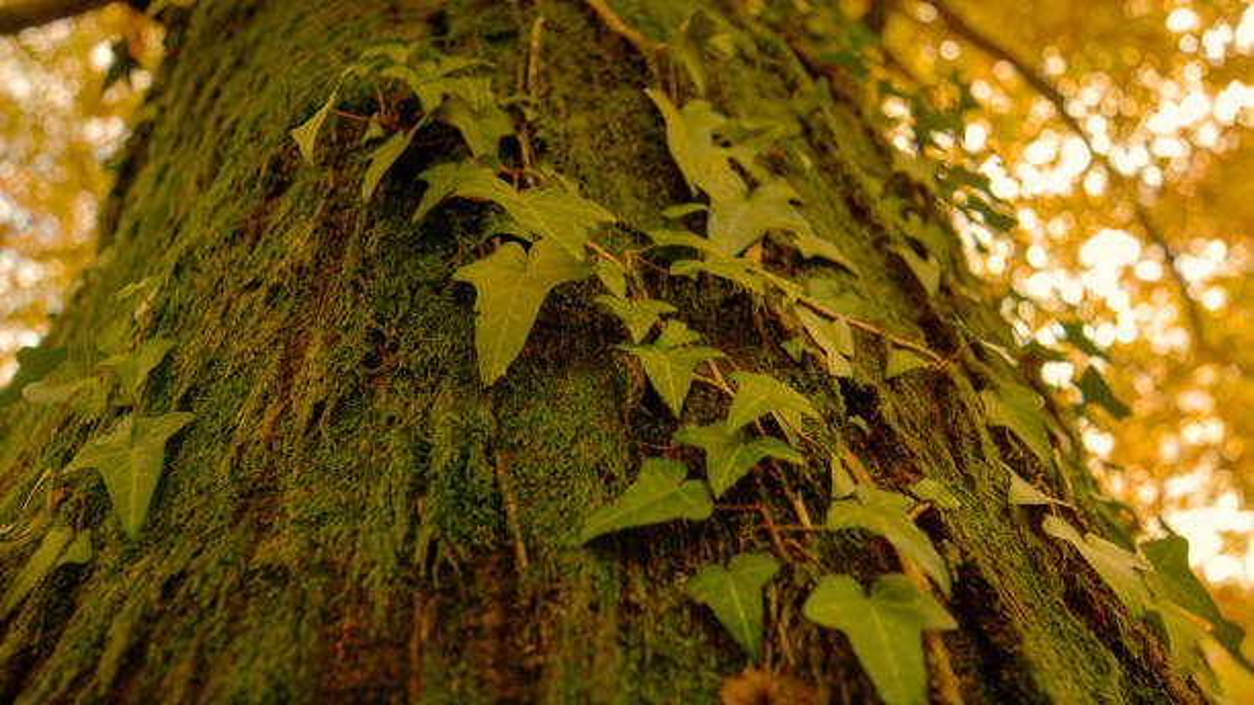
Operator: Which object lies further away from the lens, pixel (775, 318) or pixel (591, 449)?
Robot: Pixel (775, 318) is more distant.
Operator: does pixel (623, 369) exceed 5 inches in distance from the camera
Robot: Yes.
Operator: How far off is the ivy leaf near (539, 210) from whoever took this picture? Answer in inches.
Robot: 10.5 inches, roughly.
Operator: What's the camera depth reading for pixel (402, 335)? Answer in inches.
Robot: Approximately 10.6 inches.
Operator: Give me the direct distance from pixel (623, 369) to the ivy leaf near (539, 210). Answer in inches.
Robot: Estimated: 2.5 inches.
